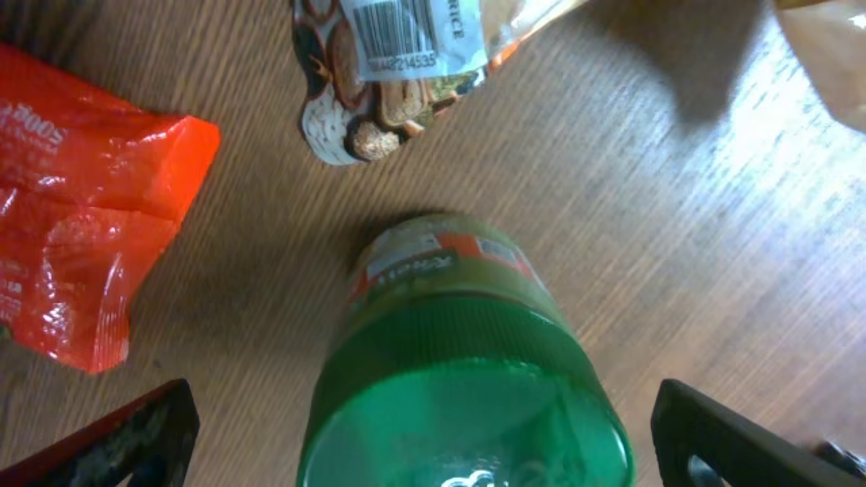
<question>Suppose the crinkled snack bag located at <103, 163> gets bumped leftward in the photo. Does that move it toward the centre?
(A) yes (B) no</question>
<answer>B</answer>
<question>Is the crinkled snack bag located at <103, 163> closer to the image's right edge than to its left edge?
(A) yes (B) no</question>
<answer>B</answer>
